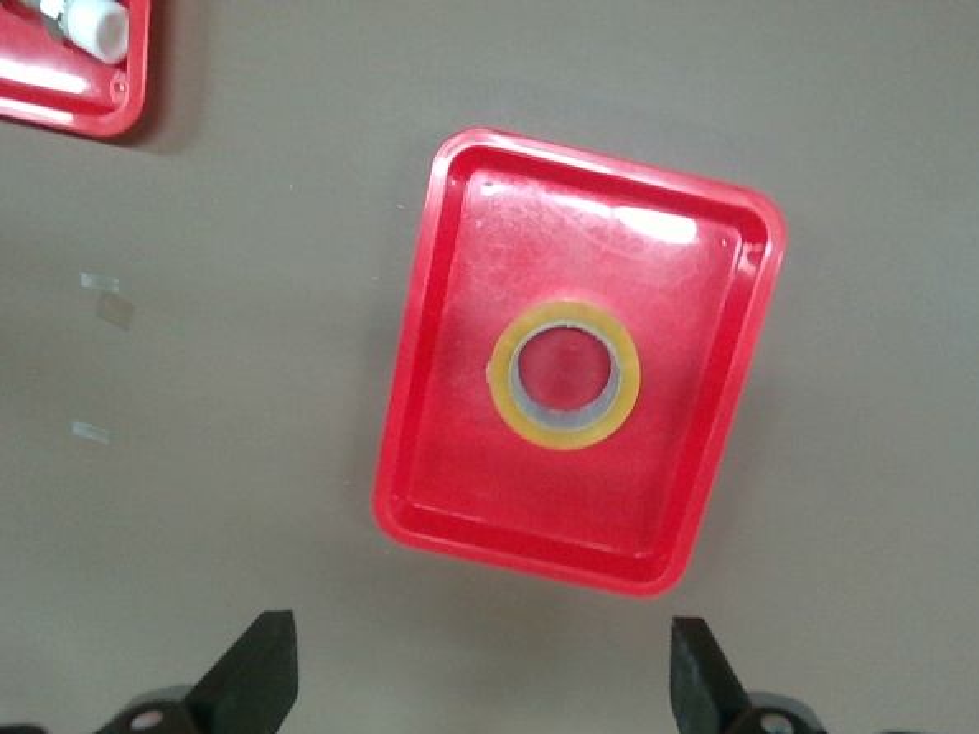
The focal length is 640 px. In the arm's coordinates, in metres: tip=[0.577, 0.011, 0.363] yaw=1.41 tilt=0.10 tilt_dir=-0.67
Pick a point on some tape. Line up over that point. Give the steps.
Tape: pixel (562, 429)
Where the gripper would land: (535, 381)
Error right in the image ≈ 0.023 m
Error up in the image ≈ -0.027 m
Image right, in the arm's axes = (cos(yaw), sin(yaw)) = (cos(1.41), sin(1.41)) = (0.160, 0.987)
Image up, in the arm's axes = (-sin(yaw), cos(yaw)) = (-0.987, 0.160)
Move = error right × image right + error up × image up = 0.023 × (0.160, 0.987) + (-0.027) × (-0.987, 0.160) = (0.030, 0.018) m
Target = tip + move = (0.577, 0.011) + (0.030, 0.018) = (0.607, 0.029) m
Length of the move = √(0.030² + 0.018²) = 0.035 m
Lined up before moving (within 0.02 m)? 0.035 ≥ 0.02, so no
